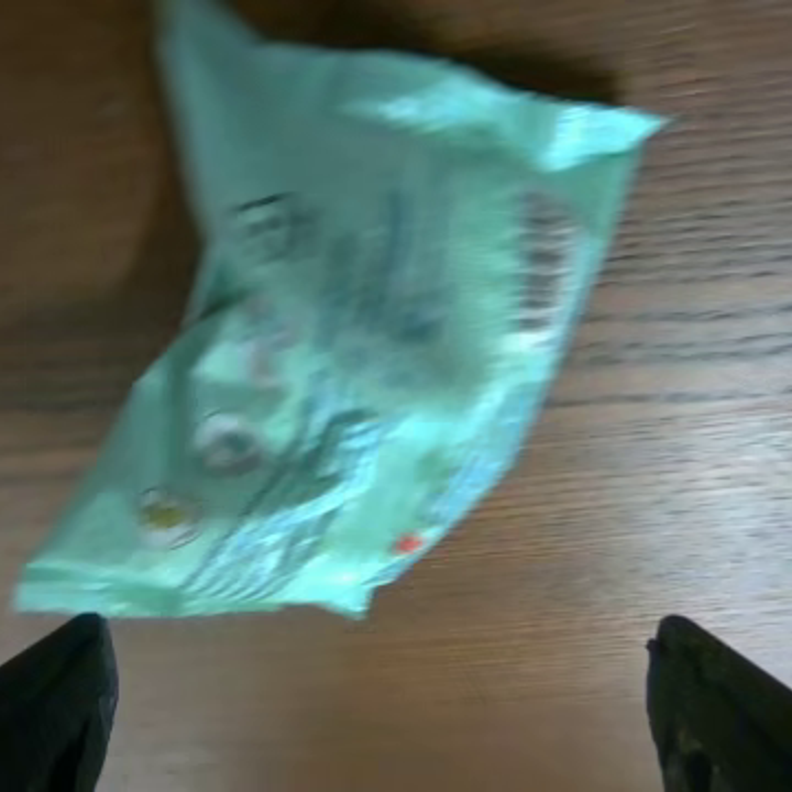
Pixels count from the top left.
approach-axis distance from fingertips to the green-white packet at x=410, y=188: 47 mm
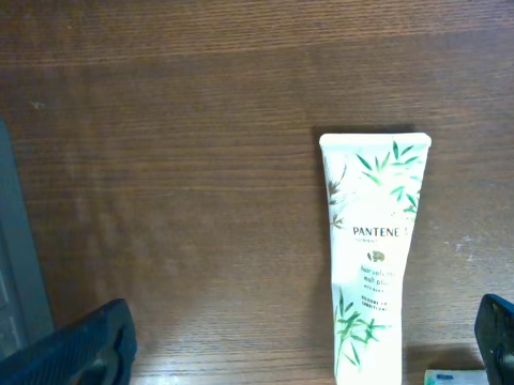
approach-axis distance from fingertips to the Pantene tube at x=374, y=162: 154 mm
